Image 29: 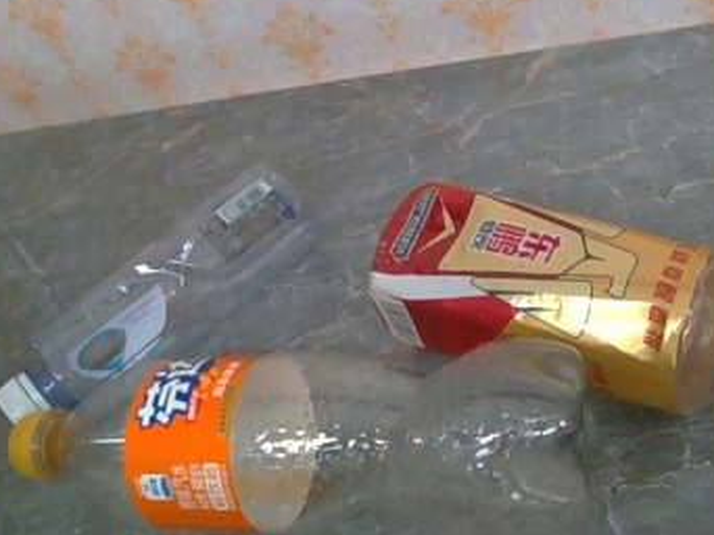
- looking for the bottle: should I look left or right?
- right
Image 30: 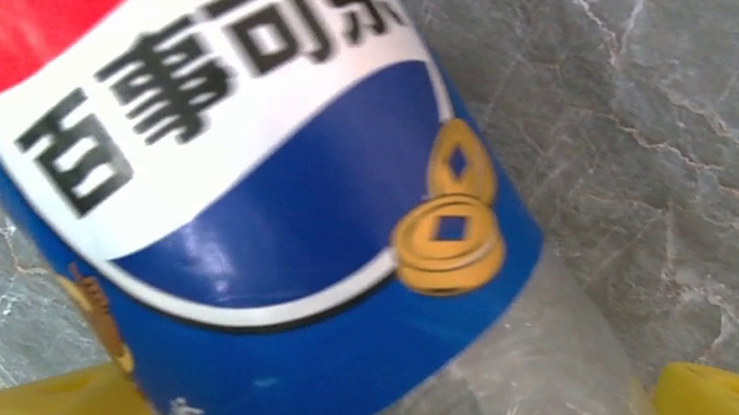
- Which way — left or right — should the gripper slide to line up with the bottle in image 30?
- left
